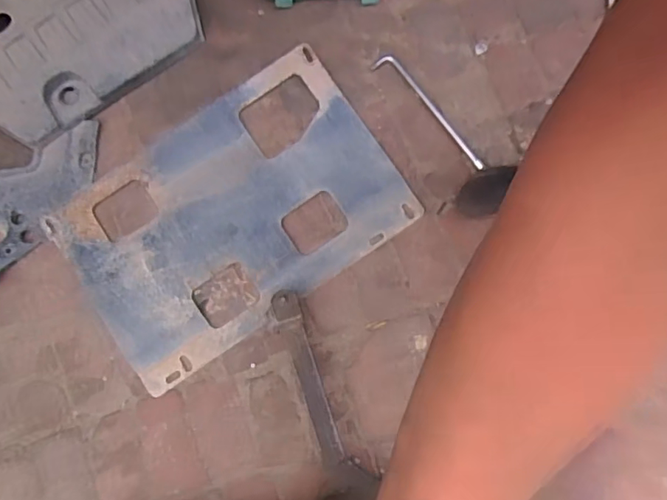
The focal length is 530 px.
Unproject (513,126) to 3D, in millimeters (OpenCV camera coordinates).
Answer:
(409, -281, 1215)

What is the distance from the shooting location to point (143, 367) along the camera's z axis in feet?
3.839

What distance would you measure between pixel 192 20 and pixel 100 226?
0.499 m

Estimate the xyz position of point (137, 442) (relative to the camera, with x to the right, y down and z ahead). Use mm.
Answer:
(-426, 420, 1163)

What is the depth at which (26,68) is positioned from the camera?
1.135 meters

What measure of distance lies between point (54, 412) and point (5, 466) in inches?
5.82

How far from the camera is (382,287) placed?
121.1cm

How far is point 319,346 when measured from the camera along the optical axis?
1209 millimetres

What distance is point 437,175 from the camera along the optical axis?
3.992ft

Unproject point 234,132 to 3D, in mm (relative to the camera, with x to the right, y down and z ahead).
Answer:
(-221, -265, 1201)

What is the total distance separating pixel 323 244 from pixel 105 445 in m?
0.642

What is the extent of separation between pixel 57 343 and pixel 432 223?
34.31 inches

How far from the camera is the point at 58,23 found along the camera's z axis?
1138 mm

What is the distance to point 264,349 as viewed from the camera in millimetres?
1195

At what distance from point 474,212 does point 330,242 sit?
0.328 metres

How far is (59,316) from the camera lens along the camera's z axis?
1.171m

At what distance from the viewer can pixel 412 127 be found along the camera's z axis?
4.012 ft

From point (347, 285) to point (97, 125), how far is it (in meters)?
0.664
